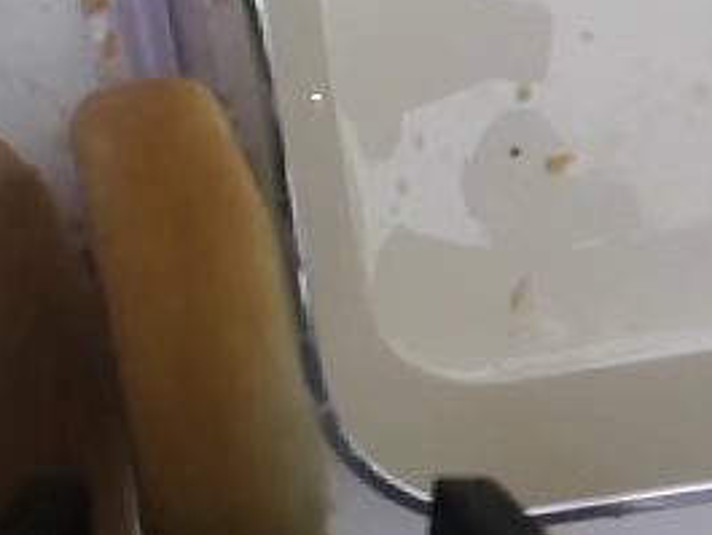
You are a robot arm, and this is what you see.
Which object has the greater depth, the spot at pixel (401, 436) or the spot at pixel (514, 506)? Answer in a sentence.
Between the spot at pixel (401, 436) and the spot at pixel (514, 506), the greater distance from the camera belongs to the spot at pixel (401, 436).
What is the distance between the camera and the spot at pixel (484, 294)? (in centimeters) Answer in a sentence.
The photo places the spot at pixel (484, 294) at a depth of 20.2 cm.
does the spot at pixel (248, 254) sit further than 30 cm away from the lens
Return a boolean.
false
Judging from the image, how far is the spot at pixel (401, 436) from the spot at pixel (689, 305)? (in centimeters) Answer in a sentence.
The 3D distance between the spot at pixel (401, 436) and the spot at pixel (689, 305) comes to 5.0 cm.
I need the actual distance from the spot at pixel (248, 254) to the spot at pixel (514, 506), not the on-screen one. (in centimeters) Answer in a sentence.
The vector from the spot at pixel (248, 254) to the spot at pixel (514, 506) has a length of 3.1 cm.
Is the separation between the spot at pixel (689, 305) and the camera under 44 cm? Return a boolean.
true
How far is the spot at pixel (68, 6) from where the picture was taken? (in centimeters) Answer in a sentence.
The spot at pixel (68, 6) has a depth from the camera of 18.2 cm.
Checking: how far is the spot at pixel (162, 65) from the spot at pixel (68, 6)? (in centimeters) Answer in a sentence.
As the crow flies, the spot at pixel (162, 65) to the spot at pixel (68, 6) is 1.5 cm.
